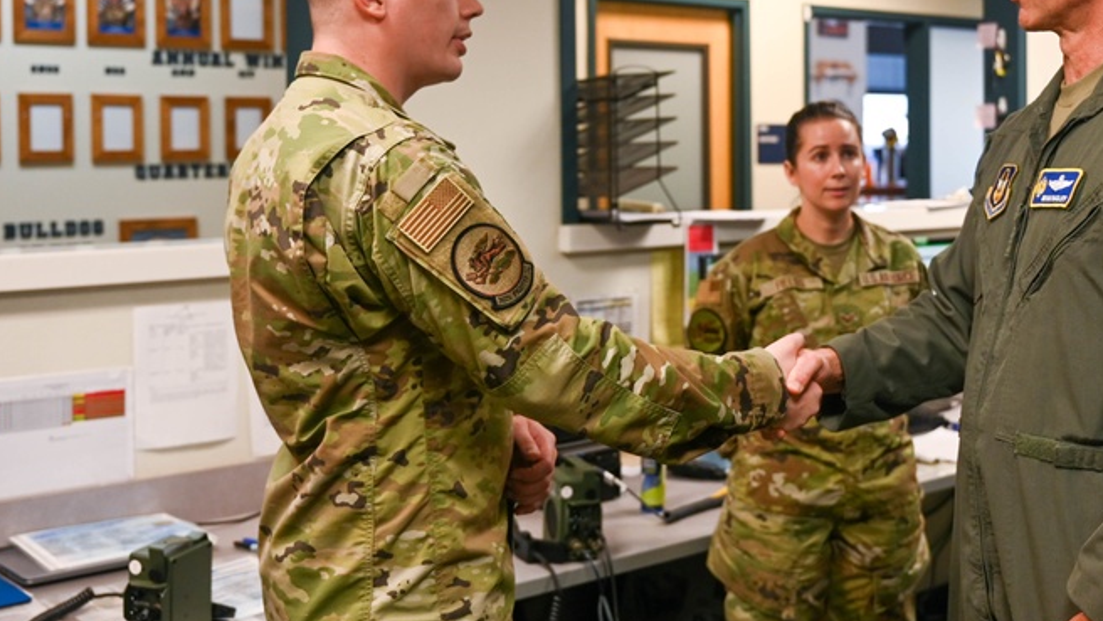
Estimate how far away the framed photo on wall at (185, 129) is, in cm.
469.1
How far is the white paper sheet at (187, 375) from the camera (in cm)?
272.9
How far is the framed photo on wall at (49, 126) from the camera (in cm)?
438.3
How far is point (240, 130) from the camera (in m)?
4.787
